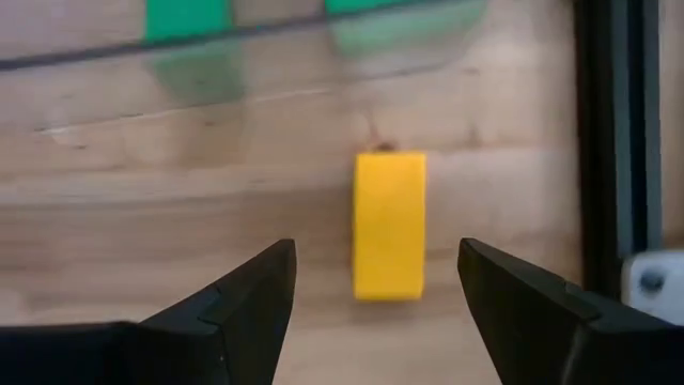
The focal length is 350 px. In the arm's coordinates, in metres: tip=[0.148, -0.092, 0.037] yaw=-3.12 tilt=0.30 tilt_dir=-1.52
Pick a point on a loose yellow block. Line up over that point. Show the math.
Loose yellow block: at (390, 224)
Where the gripper would land: (375, 234)
Gap right in the image ≈ 0.006 m
Gap up in the image ≈ 0.004 m
Image right, in the arm's axes = (cos(yaw), sin(yaw)) = (cos(-3.12), sin(-3.12)) = (-1.000, -0.022)
Image up, in the arm's axes = (-sin(yaw), cos(yaw)) = (0.022, -1.000)
Move = gap right × image right + gap up × image up = 0.006 × (-1.000, -0.022) + 0.004 × (0.022, -1.000) = (-0.006, -0.004) m
Target = tip + move = (0.148, -0.092) + (-0.006, -0.004) = (0.142, -0.096) m
Length of the move = √((-0.006)² + (-0.004)²) = 0.007 m
Lined up already (within 0.02 m)? 0.007 < 0.02, so yes
